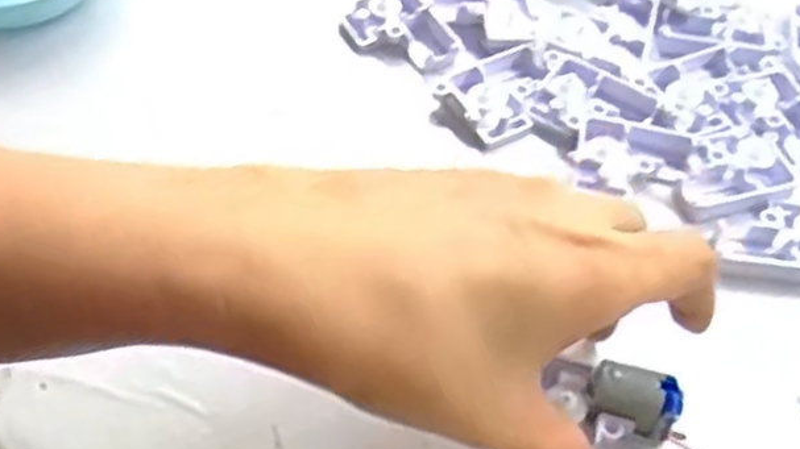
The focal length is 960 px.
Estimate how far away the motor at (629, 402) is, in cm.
30.6
